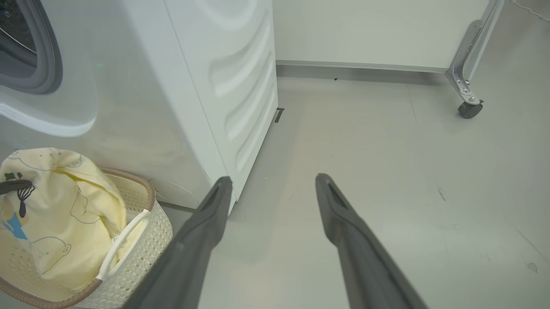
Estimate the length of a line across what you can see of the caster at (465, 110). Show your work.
Real size ≈ 6.5 cm
Opposite edges: (458, 109), (479, 112)
Apparent size = sqrt((479 - 458)^2 + (112 - 109)^2) = 21 px
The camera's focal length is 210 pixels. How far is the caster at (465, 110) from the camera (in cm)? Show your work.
Depth = focal length * real size / apparent size = 210 * 6.5 / 21 = 65.0 cm
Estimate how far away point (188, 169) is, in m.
0.346
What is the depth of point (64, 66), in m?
0.270
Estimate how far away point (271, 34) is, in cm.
53.8
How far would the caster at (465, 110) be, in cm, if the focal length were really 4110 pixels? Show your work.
Depth = focal length * real size / apparent size = 4110 * 6.5 / 21 = 1272.1 cm
